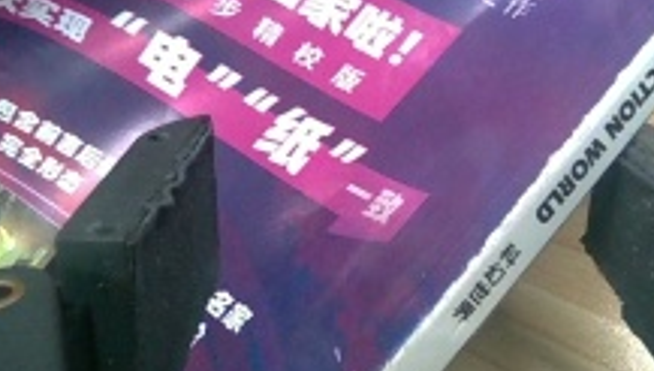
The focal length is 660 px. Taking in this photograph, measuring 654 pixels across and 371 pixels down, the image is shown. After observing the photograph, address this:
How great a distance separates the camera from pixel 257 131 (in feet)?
0.410

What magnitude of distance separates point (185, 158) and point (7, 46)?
0.254 feet

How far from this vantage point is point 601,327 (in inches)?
5.03

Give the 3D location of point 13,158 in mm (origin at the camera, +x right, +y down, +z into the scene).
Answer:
(-61, -6, 130)

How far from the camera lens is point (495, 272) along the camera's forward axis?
0.232ft

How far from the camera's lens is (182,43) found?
123 mm

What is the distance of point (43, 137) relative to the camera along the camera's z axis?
0.131 m

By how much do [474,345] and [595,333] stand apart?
2.3cm

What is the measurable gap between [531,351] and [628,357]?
1.7cm

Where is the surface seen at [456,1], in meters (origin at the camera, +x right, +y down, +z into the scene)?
(0.024, -0.035, 0.120)

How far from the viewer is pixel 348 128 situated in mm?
118

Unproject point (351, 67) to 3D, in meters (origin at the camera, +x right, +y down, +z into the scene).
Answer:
(0.005, -0.022, 0.121)

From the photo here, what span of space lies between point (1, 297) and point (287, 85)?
0.071m

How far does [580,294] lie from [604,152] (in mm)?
68

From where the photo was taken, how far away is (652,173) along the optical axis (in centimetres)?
7.8

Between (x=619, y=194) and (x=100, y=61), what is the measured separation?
0.100m

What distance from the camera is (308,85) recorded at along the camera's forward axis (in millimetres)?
122

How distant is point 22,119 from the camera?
13.1 centimetres
